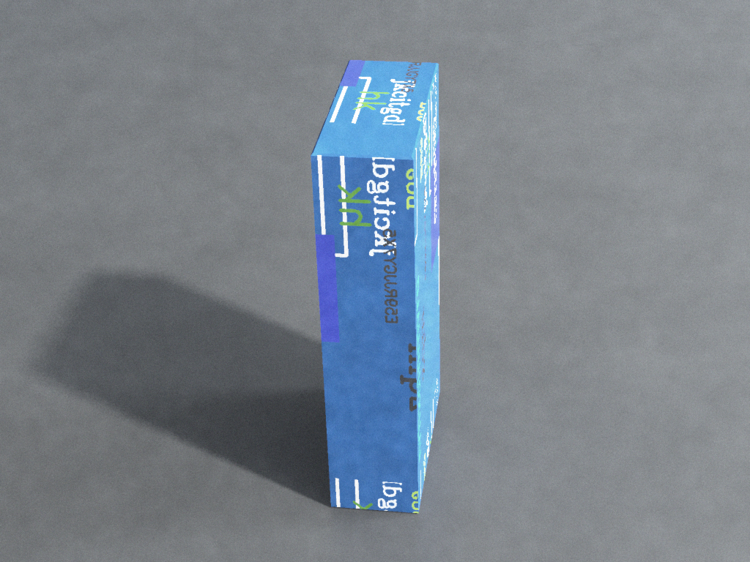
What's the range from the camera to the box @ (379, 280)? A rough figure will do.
552 mm from the camera.

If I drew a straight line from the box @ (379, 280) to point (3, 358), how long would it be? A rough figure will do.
roughly 265 mm

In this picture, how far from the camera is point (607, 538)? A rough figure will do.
Close to 598 mm.

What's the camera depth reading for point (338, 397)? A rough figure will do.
Somewhere near 586 mm.

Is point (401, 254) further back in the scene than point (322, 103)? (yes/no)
no

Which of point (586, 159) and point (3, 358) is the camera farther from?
Point (586, 159), by depth.

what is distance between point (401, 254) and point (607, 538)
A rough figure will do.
My estimate is 160 mm.

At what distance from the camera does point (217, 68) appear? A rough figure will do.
I'd say 1040 mm.

